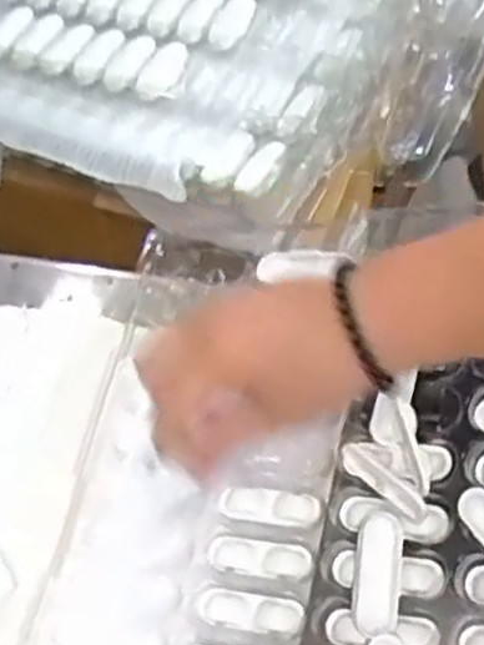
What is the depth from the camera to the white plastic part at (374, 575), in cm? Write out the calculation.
Edges: (379, 511), (373, 637)
True span across the line of sight ≈ 6.9 cm
Span in pixels = sqrt((379 - 373)^2 + (637 - 511)^2) = 126 px
Focal length ≈ 830 px
Distance = focal length * true span / span in pixels = 830 * 6.9 / 126 = 45.5 cm
